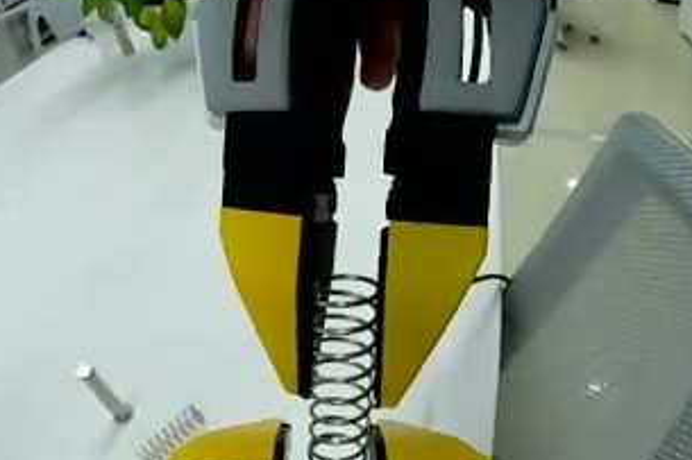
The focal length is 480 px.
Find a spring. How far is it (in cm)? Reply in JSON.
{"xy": [341, 397], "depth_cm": 11.0}
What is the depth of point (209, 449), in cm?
8.5
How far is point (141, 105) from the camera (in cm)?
70.8
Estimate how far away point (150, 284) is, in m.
0.390
